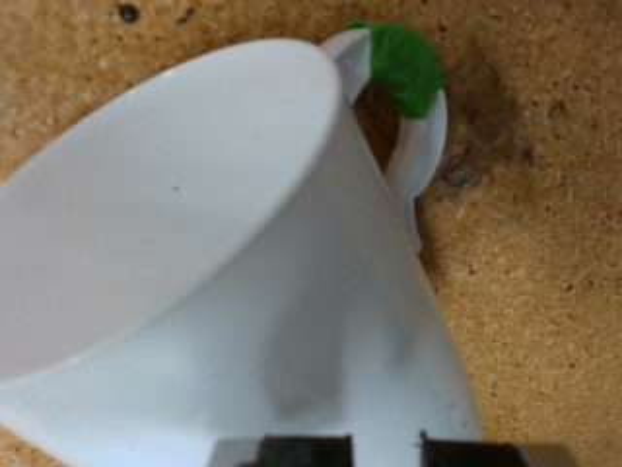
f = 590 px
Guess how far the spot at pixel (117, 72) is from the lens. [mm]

116 mm.

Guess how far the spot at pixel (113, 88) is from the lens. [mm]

117 mm.

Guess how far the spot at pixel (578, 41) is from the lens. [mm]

136 mm.

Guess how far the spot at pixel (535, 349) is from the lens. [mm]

187 mm.

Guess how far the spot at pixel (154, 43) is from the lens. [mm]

115 mm.

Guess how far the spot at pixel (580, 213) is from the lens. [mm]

162 mm.

